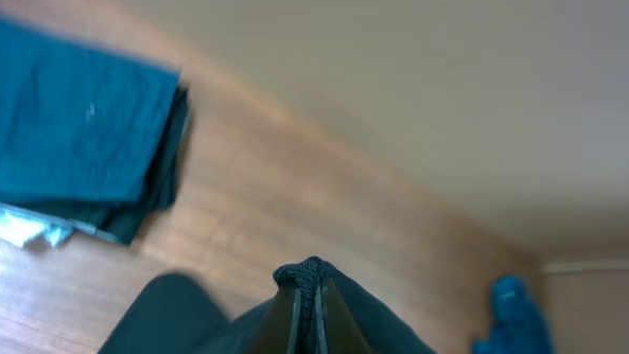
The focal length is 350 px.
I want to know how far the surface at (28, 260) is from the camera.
43.9cm
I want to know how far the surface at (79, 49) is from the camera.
46.6cm
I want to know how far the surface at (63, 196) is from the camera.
41.0cm
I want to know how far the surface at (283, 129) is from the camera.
71.9cm
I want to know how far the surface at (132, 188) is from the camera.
44.3cm
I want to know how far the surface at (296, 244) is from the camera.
64.2cm
